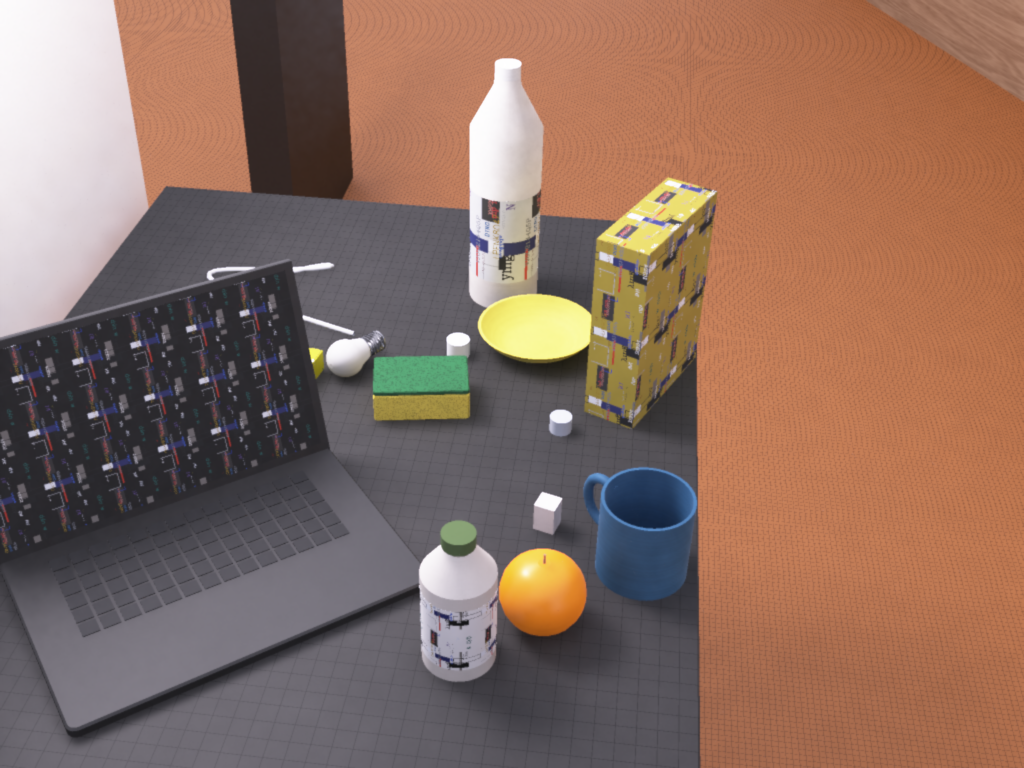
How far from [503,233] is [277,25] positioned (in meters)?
1.59

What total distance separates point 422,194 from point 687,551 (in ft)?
8.78

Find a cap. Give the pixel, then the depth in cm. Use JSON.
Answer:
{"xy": [560, 423], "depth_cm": 134.5}

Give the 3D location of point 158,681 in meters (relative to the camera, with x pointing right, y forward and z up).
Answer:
(-0.304, 1.049, -0.256)

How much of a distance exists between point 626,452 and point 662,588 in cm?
22.0

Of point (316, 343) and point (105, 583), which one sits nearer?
point (105, 583)

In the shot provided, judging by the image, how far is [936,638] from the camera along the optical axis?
7.484 feet

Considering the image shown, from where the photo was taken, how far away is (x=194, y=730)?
3.355 ft

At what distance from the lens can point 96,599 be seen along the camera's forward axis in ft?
3.68

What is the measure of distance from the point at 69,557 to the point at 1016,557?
1947 millimetres

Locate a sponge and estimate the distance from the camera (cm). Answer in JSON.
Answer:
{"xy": [421, 388], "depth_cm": 135.3}

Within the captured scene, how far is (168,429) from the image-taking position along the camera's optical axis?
3.971 feet

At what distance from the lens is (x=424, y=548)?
1.21 meters

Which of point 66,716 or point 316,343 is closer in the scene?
point 66,716

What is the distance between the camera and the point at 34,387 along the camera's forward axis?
3.714ft

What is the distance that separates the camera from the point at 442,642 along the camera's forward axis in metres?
1.04

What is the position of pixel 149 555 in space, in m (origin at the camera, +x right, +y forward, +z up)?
(-0.348, 1.171, -0.165)

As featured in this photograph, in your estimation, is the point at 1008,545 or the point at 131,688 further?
the point at 1008,545

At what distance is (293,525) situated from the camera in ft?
3.97
